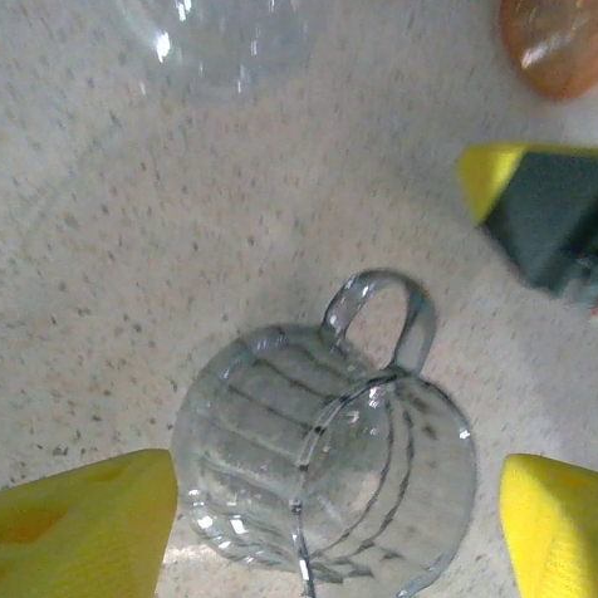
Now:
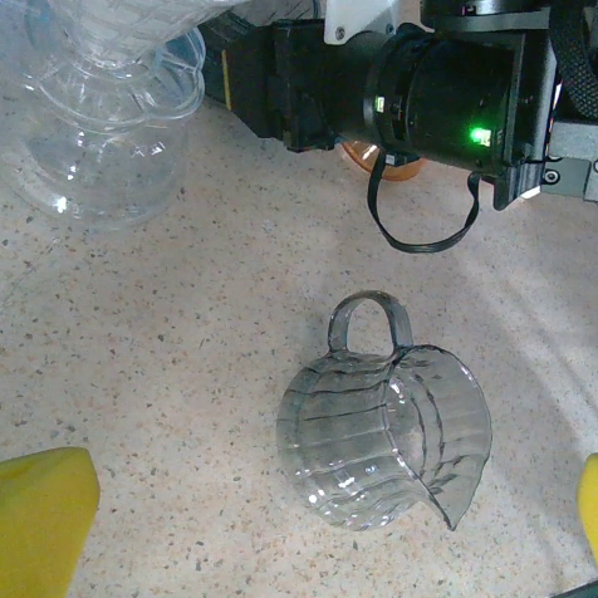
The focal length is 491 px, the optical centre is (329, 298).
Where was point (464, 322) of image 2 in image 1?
hidden
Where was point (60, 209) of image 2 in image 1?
[161, 52]
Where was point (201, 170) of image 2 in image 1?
[334, 35]
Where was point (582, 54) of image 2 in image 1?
moved
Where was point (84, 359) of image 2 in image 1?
[162, 250]
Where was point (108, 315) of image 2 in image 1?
[197, 202]
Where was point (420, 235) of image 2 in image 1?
hidden
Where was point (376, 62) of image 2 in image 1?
moved
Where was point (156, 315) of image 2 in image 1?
[250, 213]
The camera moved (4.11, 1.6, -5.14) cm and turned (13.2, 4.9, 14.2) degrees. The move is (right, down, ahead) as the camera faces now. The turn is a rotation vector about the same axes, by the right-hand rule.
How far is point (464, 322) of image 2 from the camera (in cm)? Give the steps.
In image 1: hidden, so can't triangulate
Estimated depth ≈ 44.0 cm
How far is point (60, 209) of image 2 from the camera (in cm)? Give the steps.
In image 1: (161, 52)
Lens distortion: small
Corrected for the turn = (161, 52) rotated by (-13.2, -4.9, -14.2) degrees = (87, 224)
Shift in x = 87 - 60 = 27 px
Pixels from centre = 87 - 329 = -242 px
Depth = (focal length × move right - pixels from centre × move ahead) / shift = (491 × 4.11 - (-242) × (-5.14)) / 27 = (2018.01 - 1243.88) / 27 = 774.13 / 27 = 28.7 cm
